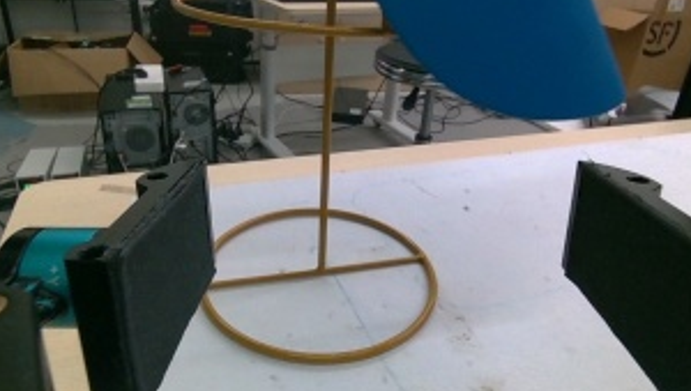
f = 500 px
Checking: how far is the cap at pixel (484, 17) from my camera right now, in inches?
6.5 inches.
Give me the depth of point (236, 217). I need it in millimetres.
411 millimetres.
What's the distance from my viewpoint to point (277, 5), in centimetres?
143.9 centimetres.
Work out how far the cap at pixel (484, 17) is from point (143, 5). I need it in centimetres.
301.6 centimetres.
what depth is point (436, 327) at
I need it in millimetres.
313 millimetres.
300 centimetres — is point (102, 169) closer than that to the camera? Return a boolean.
True
